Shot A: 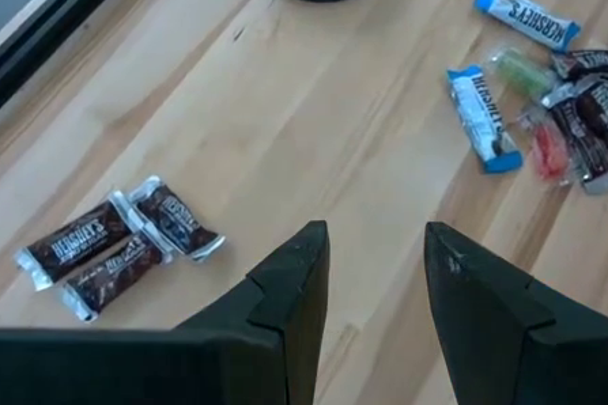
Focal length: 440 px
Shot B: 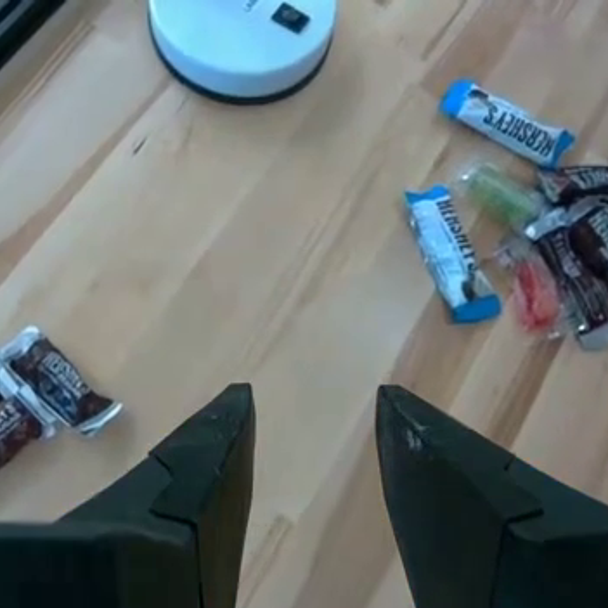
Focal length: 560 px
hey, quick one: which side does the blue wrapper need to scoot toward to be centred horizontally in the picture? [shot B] left
